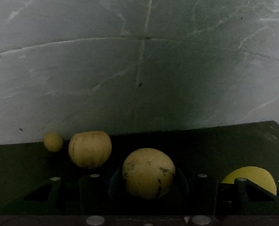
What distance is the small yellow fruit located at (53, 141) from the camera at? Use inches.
Approx. 7.1 in

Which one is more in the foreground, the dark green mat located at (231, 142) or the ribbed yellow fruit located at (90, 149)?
The ribbed yellow fruit

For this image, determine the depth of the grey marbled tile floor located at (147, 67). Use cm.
Approx. 17.0 cm

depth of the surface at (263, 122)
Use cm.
Approx. 27.7 cm

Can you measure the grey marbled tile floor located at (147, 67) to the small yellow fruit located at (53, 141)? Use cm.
Approx. 12.8 cm

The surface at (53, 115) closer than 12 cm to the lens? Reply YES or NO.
NO

